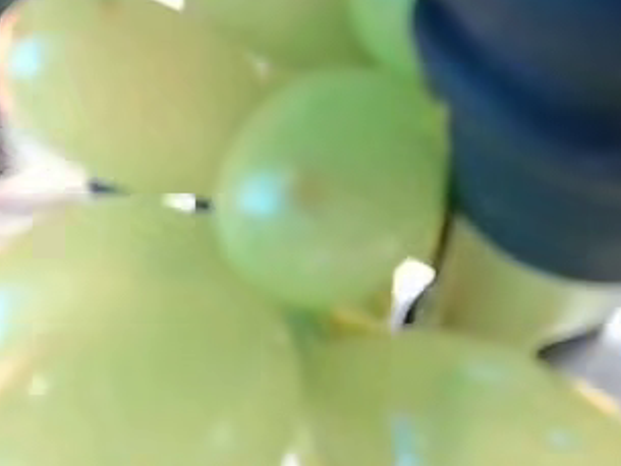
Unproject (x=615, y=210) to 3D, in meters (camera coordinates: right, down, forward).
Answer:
(0.029, -0.002, 0.062)

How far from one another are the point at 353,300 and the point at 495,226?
0.019 m

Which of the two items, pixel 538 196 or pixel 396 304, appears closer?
pixel 538 196

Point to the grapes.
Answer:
[222,344]

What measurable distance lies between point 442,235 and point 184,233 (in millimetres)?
34

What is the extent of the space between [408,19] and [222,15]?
0.086ft

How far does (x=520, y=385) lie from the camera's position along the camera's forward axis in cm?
7.9

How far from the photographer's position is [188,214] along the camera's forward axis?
87 millimetres

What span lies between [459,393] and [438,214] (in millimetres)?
22

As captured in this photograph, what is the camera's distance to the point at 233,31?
0.084 m

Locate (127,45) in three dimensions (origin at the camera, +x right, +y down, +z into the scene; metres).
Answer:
(-0.024, -0.024, 0.080)

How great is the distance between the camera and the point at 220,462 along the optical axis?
71mm

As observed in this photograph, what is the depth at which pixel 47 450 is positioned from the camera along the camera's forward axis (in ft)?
0.210

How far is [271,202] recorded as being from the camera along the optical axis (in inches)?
2.81

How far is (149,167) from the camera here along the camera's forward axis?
86 mm

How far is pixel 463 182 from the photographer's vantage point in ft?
0.241
